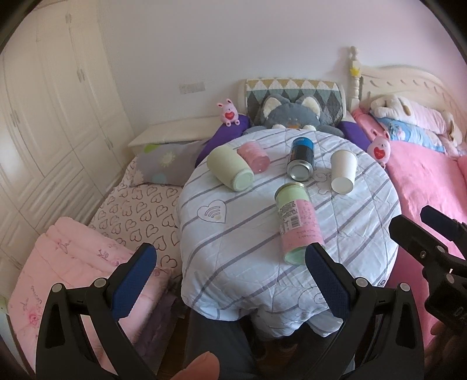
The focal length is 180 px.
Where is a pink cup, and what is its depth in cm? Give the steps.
Position in the image: (253, 156)
Edges: (244, 143), (266, 170)
Size in the image = √((266 - 244)² + (170 - 143)²) = 35 px
Physical size ≈ 8.6 cm
Depth = focal length · physical size / size in the image = 180 · 8.6 / 35 = 44.2 cm
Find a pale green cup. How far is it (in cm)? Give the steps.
Position in the image: (229, 168)
Edges: (213, 149), (247, 188)
Size in the image = √((247 - 213)² + (188 - 149)²) = 52 px
Physical size ≈ 12.2 cm
Depth = focal length · physical size / size in the image = 180 · 12.2 / 52 = 42.2 cm
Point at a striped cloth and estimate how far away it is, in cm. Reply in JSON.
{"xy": [233, 234], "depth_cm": 32.8}
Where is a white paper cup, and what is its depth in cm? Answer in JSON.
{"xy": [343, 171], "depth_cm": 32.5}
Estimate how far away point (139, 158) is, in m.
1.294
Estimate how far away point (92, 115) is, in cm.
130.2
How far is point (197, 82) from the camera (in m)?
1.306
